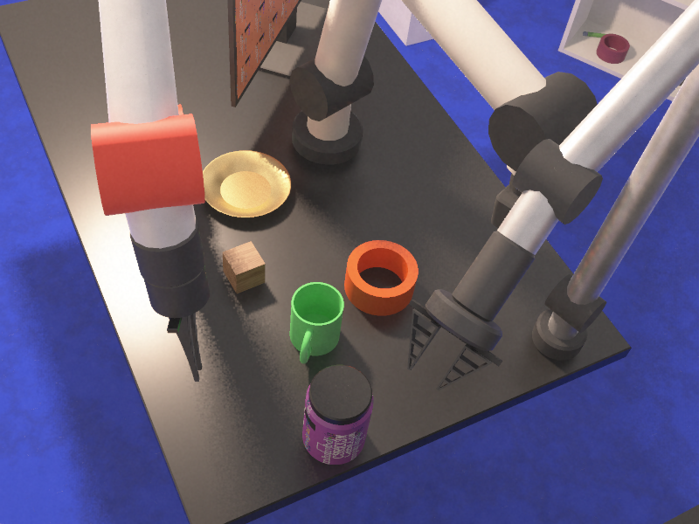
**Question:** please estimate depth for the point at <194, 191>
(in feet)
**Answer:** 2.3 ft

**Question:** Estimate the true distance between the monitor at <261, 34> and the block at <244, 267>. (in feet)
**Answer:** 1.4 ft

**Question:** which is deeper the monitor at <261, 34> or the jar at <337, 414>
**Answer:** The monitor

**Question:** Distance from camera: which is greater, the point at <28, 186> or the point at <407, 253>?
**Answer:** The point at <28, 186>

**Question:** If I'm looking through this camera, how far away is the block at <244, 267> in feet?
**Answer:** 4.0 ft

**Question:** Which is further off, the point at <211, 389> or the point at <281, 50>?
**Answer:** The point at <281, 50>

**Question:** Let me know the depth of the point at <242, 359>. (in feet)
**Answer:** 3.9 ft

